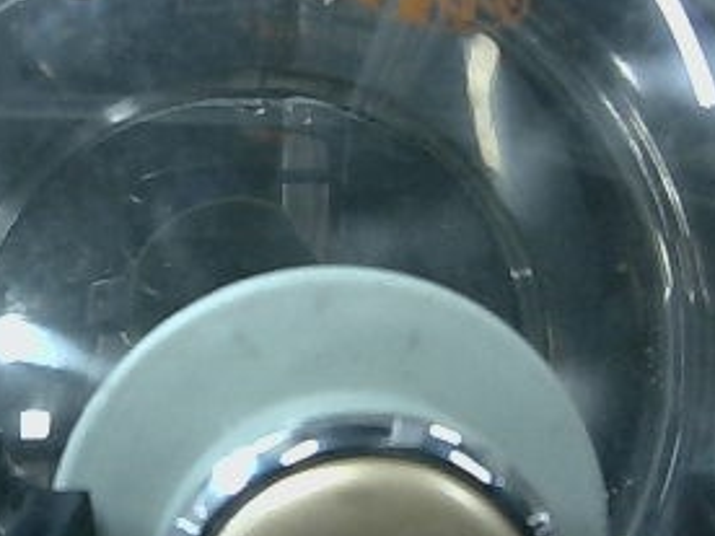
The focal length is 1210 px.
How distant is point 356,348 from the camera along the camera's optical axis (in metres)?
0.136

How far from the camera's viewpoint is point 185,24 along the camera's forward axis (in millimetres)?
179

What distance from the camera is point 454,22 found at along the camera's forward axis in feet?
0.578

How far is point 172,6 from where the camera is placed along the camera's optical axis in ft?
0.581

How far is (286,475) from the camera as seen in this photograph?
123 mm

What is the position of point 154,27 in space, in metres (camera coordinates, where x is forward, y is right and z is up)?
(0.179, -0.030, 0.036)

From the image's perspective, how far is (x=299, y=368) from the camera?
13.6 cm

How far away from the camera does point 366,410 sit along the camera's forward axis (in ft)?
0.428

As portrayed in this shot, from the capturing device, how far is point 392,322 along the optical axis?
13.6 centimetres

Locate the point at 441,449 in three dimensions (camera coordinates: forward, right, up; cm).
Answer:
(12.6, 0.9, -1.9)

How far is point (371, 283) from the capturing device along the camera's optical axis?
138 mm

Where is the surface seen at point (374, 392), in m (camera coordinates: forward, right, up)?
(0.135, 0.002, -0.014)
